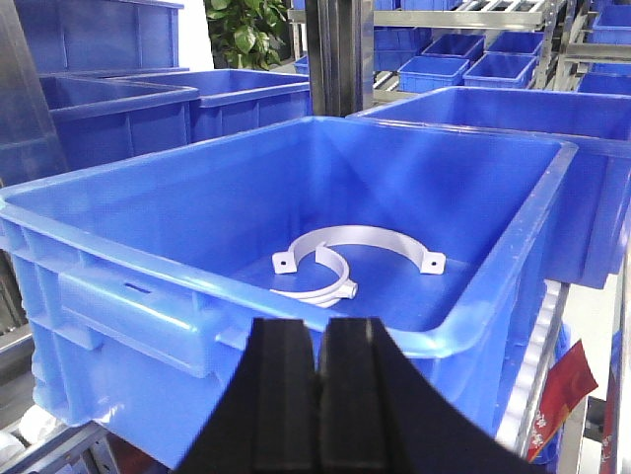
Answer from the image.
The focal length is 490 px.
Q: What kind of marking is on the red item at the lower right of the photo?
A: It has gold-coloured markings on its red surface.
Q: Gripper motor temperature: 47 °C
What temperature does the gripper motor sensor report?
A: 47 °C
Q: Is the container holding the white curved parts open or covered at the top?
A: It is open at the top.
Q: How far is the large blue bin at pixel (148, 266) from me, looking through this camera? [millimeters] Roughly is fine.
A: 235 millimetres.
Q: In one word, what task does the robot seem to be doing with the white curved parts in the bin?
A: Picking
